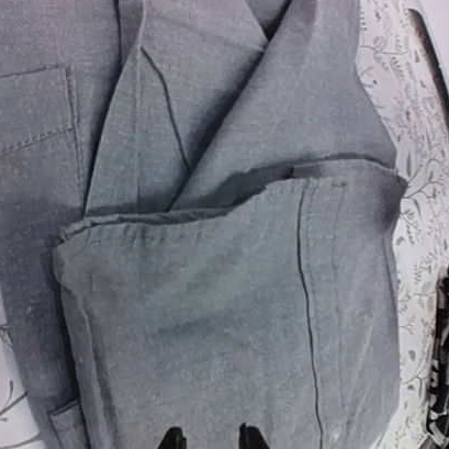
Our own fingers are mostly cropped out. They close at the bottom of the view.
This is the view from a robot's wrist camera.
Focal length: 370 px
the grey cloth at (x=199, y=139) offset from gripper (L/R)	6 mm left
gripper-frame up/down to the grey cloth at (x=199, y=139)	65 mm up
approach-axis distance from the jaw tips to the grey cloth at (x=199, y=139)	86 mm
